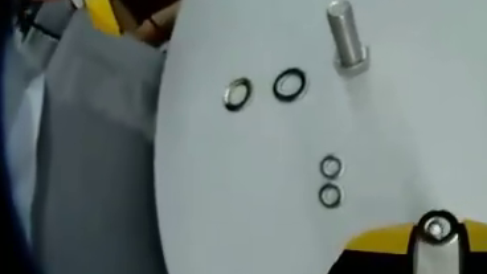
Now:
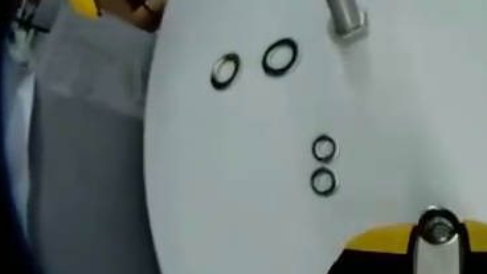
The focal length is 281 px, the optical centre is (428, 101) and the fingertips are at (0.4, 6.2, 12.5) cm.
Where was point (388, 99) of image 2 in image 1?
[387, 125]
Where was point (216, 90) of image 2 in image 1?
[228, 111]
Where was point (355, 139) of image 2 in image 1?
[359, 158]
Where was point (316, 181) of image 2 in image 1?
[323, 195]
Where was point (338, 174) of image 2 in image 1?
[343, 188]
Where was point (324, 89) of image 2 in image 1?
[330, 115]
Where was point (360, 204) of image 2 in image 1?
[363, 214]
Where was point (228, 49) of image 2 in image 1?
[239, 74]
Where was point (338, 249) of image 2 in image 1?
[338, 250]
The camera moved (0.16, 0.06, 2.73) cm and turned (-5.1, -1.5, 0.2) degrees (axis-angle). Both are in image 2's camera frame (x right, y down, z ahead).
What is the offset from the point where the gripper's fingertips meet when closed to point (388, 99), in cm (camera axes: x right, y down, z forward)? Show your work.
Match in image 1: (387, 125)
Lens distortion: small
With the camera's turn undone = (387, 125) rotated by (5.1, 1.5, -0.2) degrees = (395, 100)
Shift in x = 395 - 388 = 7 px, too small to triangulate
Depth ~ 18.9 cm
Right of the camera = (x - centre x) * depth / focal length = (388 - 428) * 18.9 / 281 = -2.7 cm
Down from the camera = (y - centre y) * depth / focal length = (99 - 101) * 18.9 / 281 = -0.1 cm
From the fingertips = (right, down, depth) - fingertips = (-2.7, -0.1, 18.9) - (0.4, 6.2, 12.5) = (-3.1, -6.3, 6.4) cm
Is that point where the fingertips would close? no
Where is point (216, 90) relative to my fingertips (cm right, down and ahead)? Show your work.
Match in image 1: (228, 111)
Lens distortion: too large to triangulate
Depth ~ 19.0 cm
Right of the camera ~ -18.2 cm
Down from the camera ~ -0.9 cm
From the fingertips = (right, down, depth) - fingertips = (-18.2, -0.9, 19.0) - (0.4, 6.2, 12.5) = (-18.6, -7.1, 6.5) cm
Is that point where the fingertips would close? no
